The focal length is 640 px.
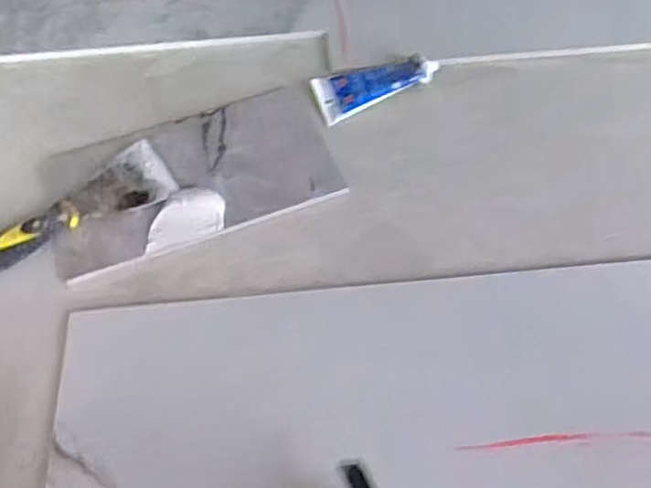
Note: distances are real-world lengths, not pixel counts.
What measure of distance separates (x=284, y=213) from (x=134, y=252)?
14.2 centimetres

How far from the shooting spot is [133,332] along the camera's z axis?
1.851 ft

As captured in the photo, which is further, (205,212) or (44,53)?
(44,53)

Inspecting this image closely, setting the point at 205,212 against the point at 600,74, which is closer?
the point at 205,212

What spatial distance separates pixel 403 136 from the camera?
66.8 cm

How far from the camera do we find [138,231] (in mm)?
594

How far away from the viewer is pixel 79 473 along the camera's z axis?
487mm

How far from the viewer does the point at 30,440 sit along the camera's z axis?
0.512 m

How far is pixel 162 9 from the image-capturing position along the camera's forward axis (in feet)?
2.501

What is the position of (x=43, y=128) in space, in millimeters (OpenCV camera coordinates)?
(-293, -120, 666)

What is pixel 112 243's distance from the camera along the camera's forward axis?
0.590 meters

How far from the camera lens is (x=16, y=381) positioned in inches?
21.00

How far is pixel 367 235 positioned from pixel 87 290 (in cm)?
25.8

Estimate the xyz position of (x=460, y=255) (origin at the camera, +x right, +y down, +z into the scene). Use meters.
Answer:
(0.127, 0.011, 0.601)

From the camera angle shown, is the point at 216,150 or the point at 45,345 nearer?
the point at 45,345

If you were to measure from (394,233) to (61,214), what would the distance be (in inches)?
12.21

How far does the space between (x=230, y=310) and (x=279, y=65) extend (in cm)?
28.9

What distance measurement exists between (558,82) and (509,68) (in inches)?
2.12

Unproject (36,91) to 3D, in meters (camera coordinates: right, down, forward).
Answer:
(-0.315, -0.166, 0.696)

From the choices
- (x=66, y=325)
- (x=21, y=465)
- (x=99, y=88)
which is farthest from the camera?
(x=99, y=88)

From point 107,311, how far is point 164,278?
0.185ft

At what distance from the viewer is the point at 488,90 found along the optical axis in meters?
0.678

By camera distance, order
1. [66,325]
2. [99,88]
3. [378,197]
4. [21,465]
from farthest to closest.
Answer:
[99,88] > [378,197] > [66,325] > [21,465]
